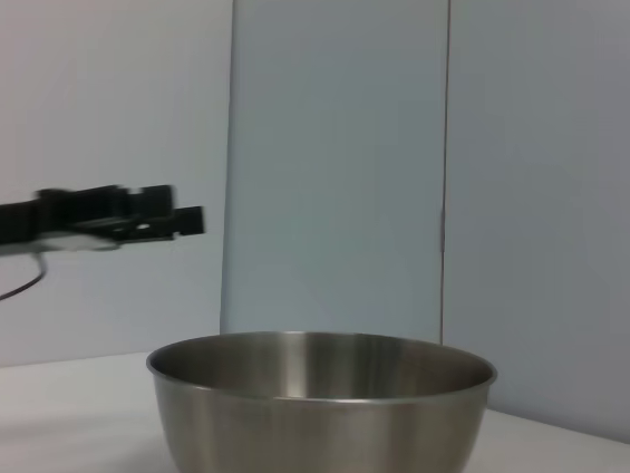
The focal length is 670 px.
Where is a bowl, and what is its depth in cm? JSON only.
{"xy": [277, 417], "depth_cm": 33.8}
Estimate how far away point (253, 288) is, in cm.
98.8
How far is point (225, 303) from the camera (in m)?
1.041
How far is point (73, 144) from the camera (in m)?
0.868
